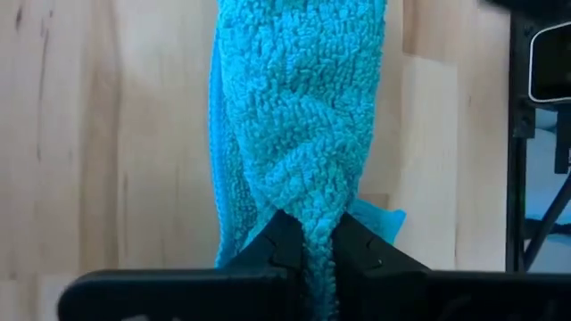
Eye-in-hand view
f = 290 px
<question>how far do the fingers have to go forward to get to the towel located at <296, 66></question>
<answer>About 0.8 cm, forward only.</answer>
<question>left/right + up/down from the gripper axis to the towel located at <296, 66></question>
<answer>Move 0.7 cm to the left and 5.3 cm up.</answer>
